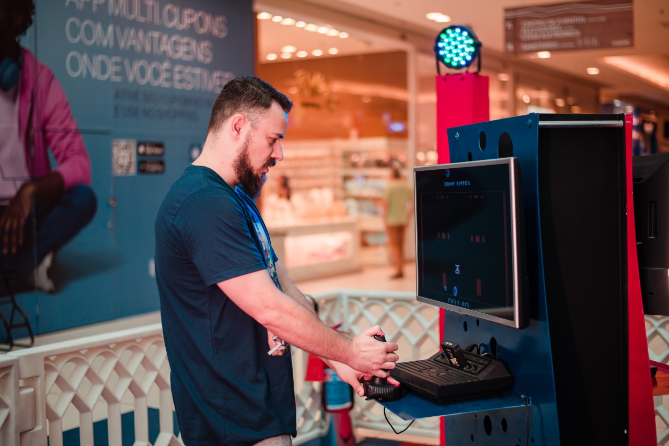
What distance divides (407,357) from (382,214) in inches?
270

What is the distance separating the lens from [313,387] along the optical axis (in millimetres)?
3807

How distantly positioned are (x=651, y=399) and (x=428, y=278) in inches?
27.8

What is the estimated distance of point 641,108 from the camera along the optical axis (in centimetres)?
1947

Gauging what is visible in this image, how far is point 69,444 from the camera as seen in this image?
347 cm

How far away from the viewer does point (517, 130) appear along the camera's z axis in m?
1.75

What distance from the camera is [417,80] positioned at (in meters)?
11.8

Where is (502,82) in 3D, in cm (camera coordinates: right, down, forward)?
(360, -303, 1373)

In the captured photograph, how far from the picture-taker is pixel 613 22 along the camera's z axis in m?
6.52

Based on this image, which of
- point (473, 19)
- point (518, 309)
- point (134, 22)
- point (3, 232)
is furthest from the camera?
point (473, 19)

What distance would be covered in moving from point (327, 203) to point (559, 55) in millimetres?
5506

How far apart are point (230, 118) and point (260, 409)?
2.56 feet

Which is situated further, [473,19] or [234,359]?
[473,19]

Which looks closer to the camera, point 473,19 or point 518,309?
point 518,309

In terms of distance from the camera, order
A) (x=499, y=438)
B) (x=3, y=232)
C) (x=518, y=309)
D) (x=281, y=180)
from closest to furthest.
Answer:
(x=518, y=309)
(x=499, y=438)
(x=3, y=232)
(x=281, y=180)

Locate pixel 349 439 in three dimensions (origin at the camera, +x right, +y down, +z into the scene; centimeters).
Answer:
(9, 122, 359)

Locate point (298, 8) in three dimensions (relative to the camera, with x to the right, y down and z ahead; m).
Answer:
(-0.50, -2.99, 8.86)

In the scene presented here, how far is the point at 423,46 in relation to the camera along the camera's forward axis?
1185 cm

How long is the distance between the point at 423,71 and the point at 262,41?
3.36 meters

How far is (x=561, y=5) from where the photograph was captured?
691 cm

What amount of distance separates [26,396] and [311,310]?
144cm

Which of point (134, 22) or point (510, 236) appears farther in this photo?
point (134, 22)

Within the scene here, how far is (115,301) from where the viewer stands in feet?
20.5
